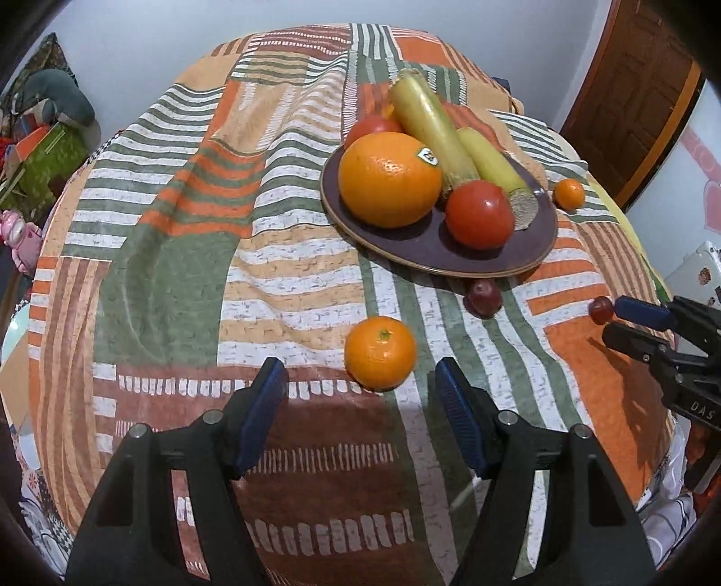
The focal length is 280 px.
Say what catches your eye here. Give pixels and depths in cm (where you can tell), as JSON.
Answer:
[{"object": "wooden door", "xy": [631, 104]}, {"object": "tomato", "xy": [480, 215], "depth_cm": 14.4}, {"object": "small mandarin", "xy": [380, 353], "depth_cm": 11.8}, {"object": "purple plate", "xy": [406, 253], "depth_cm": 15.9}, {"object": "patchwork cloth", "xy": [180, 253], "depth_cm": 15.9}]

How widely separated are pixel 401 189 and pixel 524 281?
0.11 m

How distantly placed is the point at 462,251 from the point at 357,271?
70 millimetres

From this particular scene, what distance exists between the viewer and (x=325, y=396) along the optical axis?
0.12m

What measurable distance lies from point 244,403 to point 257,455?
0.02 m

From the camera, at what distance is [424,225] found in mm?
186

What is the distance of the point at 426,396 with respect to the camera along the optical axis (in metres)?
0.13

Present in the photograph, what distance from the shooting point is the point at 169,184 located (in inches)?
6.76

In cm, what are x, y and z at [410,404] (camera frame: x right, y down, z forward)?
(2.3, 5.5, 12.4)

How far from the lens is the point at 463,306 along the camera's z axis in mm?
155

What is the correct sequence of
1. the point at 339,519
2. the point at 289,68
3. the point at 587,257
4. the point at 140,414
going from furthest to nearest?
the point at 289,68, the point at 587,257, the point at 140,414, the point at 339,519

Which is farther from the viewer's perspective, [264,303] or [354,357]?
[264,303]

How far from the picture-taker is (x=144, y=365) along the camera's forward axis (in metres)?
0.12

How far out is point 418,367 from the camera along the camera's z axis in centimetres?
13.4

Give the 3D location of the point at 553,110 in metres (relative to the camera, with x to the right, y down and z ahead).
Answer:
(1.455, -1.366, 1.380)

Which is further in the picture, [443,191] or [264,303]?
[443,191]

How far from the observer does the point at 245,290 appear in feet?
0.48
